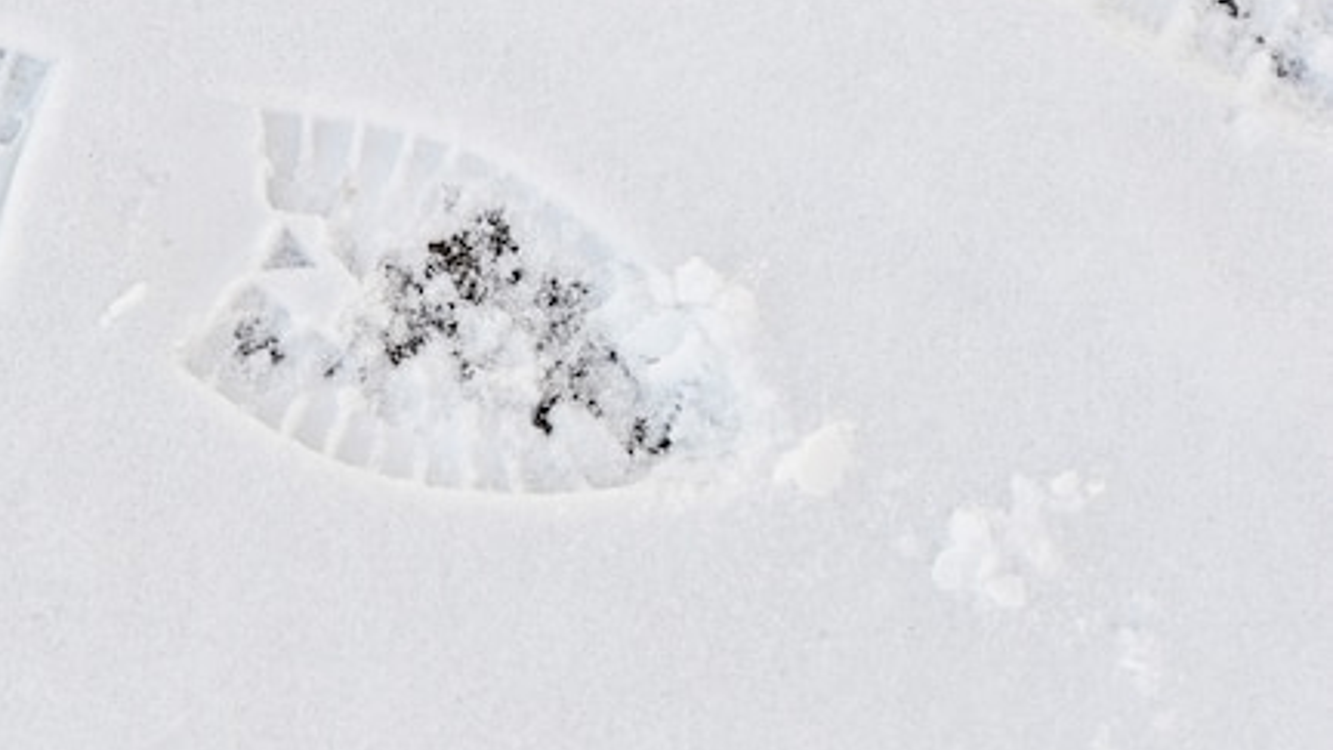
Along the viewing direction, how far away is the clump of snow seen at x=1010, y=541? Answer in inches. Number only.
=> 32.9
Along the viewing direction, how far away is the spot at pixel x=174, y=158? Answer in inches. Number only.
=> 33.8
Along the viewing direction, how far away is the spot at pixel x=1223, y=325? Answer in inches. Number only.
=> 33.4
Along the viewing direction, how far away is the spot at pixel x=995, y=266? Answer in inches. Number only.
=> 33.6
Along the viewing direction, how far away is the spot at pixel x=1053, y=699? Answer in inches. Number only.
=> 32.6
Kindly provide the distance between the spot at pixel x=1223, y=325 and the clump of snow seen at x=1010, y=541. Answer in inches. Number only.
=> 3.5
